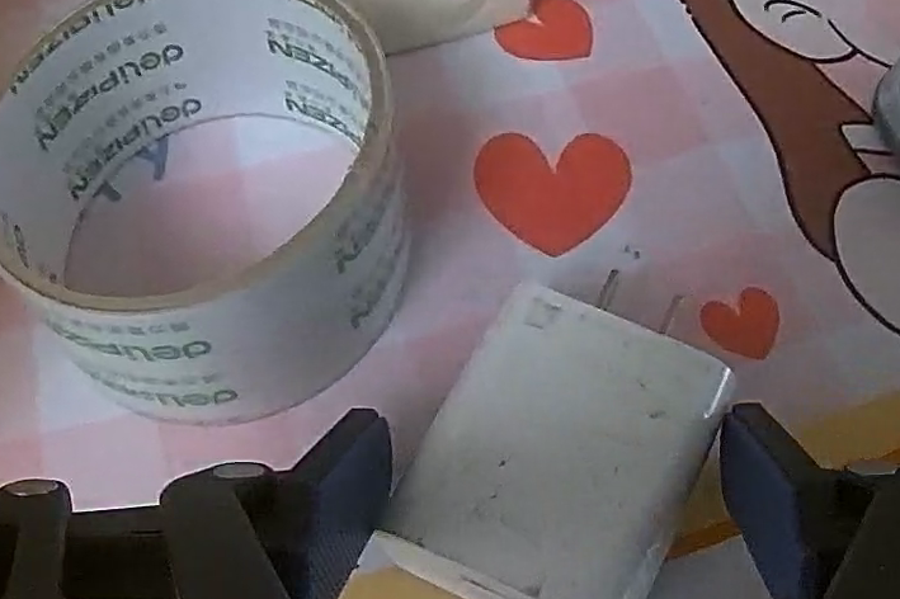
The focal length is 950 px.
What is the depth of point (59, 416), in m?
0.168
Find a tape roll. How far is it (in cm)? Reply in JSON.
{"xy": [192, 194], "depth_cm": 20.1}
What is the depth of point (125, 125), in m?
0.198
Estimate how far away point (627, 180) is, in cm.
20.8
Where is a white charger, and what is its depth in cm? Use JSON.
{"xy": [561, 471], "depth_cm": 14.2}
